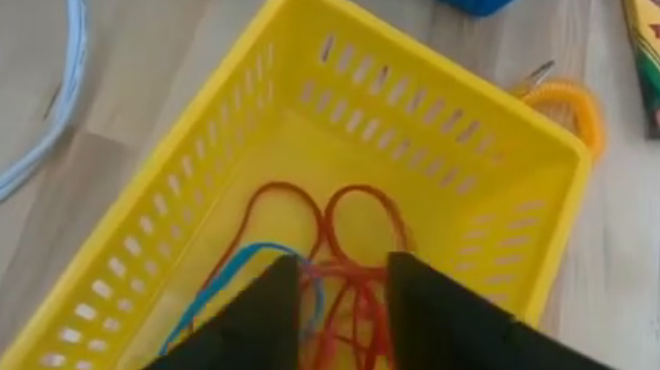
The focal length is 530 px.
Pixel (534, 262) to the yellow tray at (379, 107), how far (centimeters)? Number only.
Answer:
7.5
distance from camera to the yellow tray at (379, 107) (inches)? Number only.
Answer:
7.6
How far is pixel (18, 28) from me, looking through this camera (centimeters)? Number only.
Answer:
20.0
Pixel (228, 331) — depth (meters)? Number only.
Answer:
0.070
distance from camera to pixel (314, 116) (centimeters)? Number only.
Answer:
21.0
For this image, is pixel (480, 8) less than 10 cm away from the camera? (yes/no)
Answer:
no
